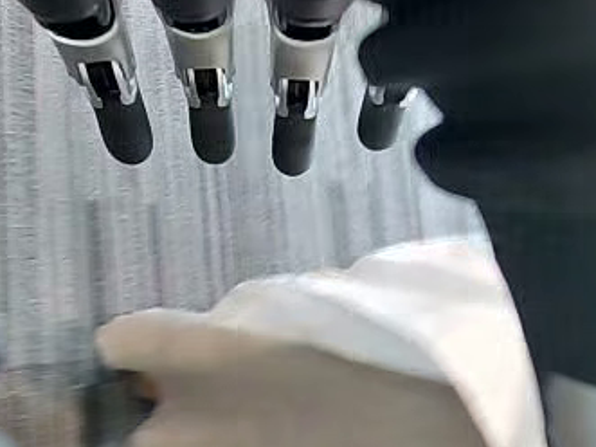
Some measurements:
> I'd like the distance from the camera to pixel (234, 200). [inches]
27.5 inches, roughly.
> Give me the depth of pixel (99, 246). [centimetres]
The camera is 59.3 centimetres from pixel (99, 246).
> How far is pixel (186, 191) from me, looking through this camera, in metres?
Its depth is about 0.664 metres.
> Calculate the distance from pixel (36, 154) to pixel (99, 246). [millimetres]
I get 119 millimetres.
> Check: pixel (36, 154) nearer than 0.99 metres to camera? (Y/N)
Y
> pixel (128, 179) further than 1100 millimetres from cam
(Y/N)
N
